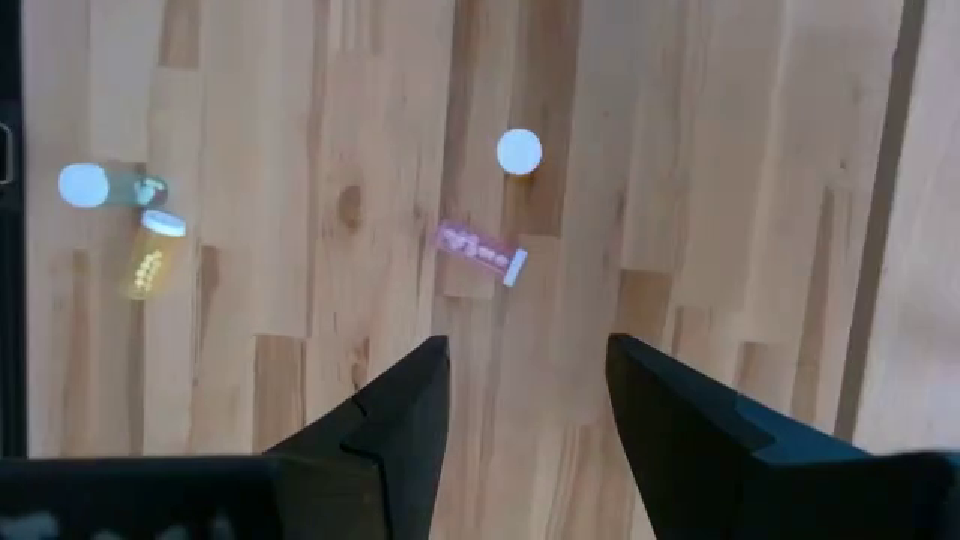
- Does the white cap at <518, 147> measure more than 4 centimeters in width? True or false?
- False.
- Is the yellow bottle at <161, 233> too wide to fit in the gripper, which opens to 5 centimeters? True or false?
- False.
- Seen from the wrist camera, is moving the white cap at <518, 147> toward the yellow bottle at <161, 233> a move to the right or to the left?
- Left.
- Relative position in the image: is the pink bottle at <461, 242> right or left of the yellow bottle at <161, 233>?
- Right.
